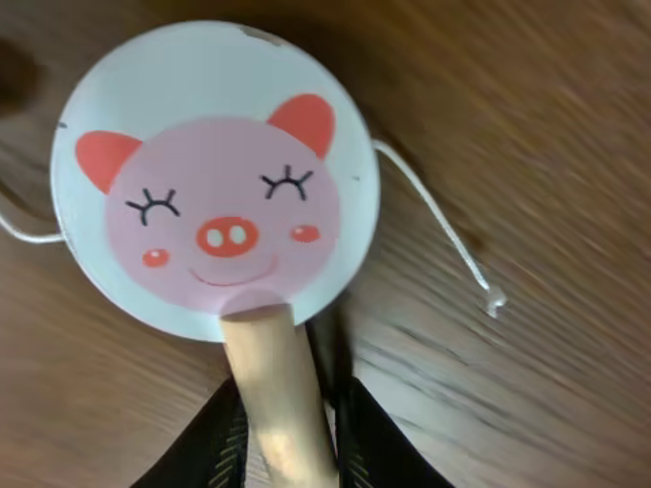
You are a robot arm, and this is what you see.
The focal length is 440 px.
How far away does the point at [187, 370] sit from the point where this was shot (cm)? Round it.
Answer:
It's 9 centimeters away.
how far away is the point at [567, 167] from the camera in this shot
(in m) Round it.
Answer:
It's roughly 0.08 meters from the lens.
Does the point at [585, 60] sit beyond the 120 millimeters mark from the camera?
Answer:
No.
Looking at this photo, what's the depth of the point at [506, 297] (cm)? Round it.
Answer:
That's 9 centimeters.
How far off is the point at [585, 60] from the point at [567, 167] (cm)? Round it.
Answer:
2 centimeters or so.
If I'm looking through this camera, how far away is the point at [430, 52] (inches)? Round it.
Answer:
3 inches from the camera.
